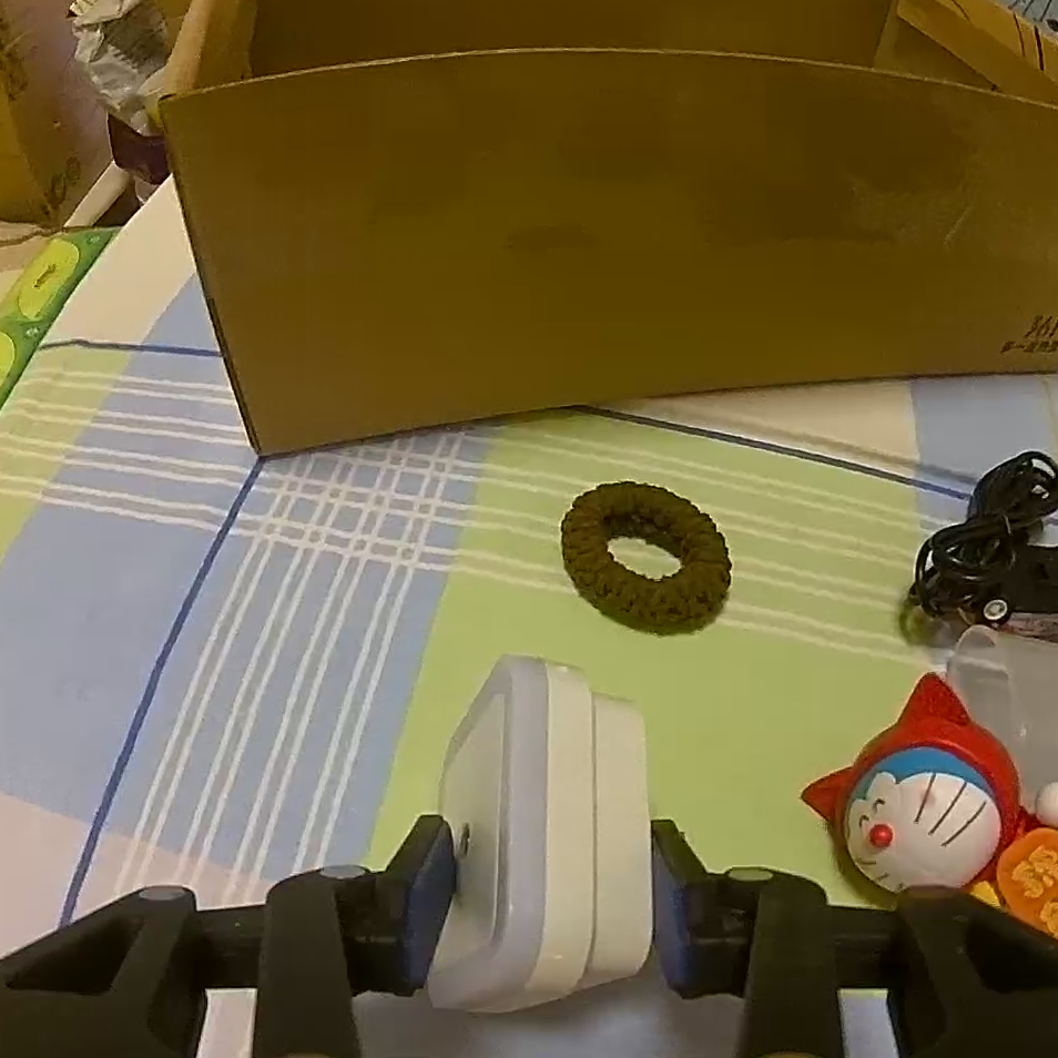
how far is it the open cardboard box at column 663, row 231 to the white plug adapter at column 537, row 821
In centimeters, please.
16.4 centimeters
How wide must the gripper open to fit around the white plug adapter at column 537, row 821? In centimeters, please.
3.5 centimeters
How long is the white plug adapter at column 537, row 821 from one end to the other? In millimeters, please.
58 millimeters
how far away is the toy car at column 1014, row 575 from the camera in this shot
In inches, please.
9.0 inches
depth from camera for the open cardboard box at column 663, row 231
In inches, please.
8.1 inches
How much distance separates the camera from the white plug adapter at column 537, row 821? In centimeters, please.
12.8 centimeters
